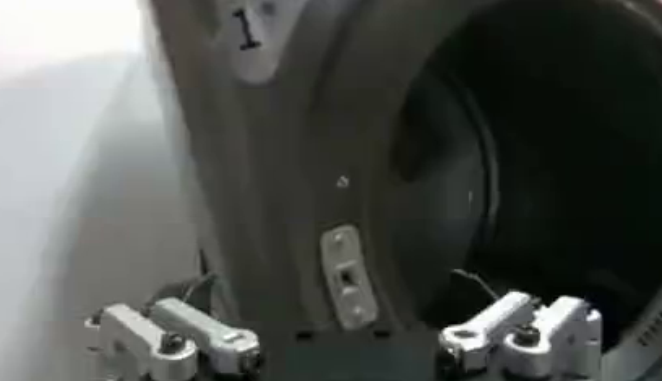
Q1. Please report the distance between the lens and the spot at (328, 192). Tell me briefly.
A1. The z-distance from the camera to the spot at (328, 192) is 42.1 centimeters.

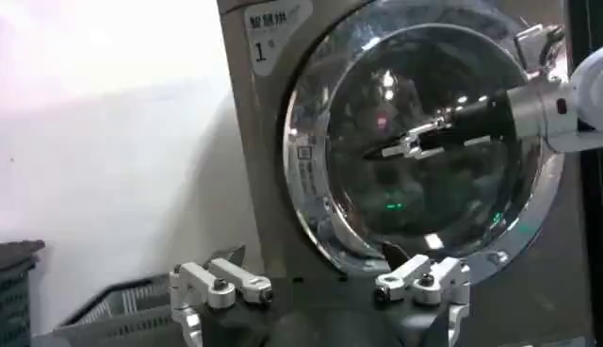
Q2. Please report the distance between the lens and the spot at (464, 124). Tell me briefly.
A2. The z-distance from the camera to the spot at (464, 124) is 38.8 centimeters.

